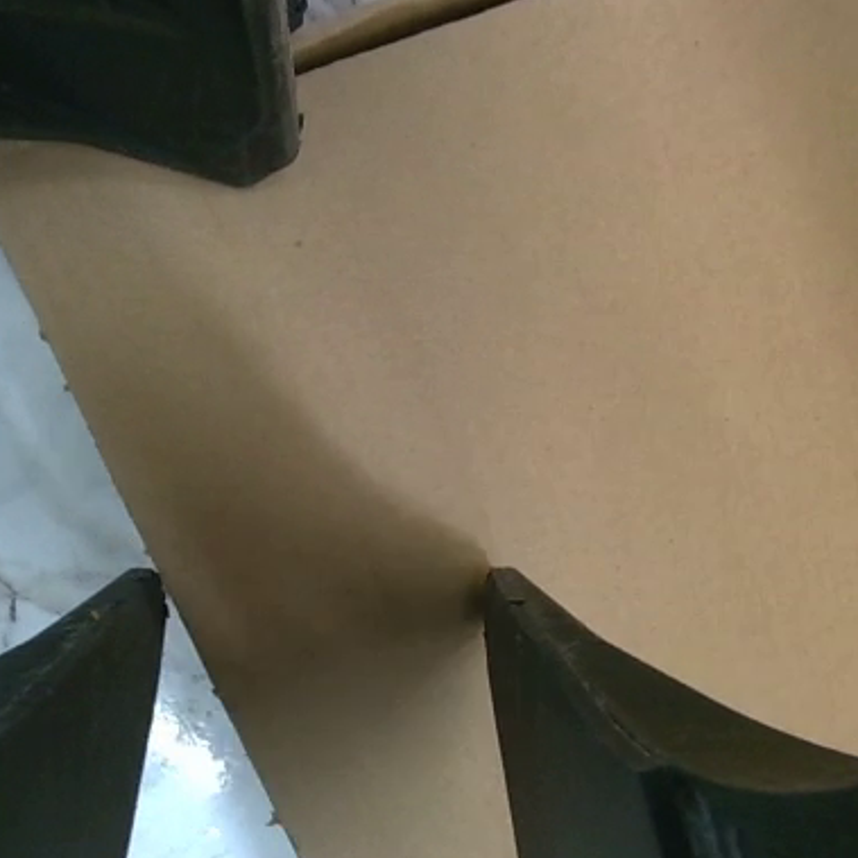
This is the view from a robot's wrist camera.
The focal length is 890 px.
> Would the gripper still be short of the plain brown cardboard paper box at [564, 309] after advancing 6 centimeters in the direction it points?
No
> Do you need to move left to be aligned with the plain brown cardboard paper box?
No
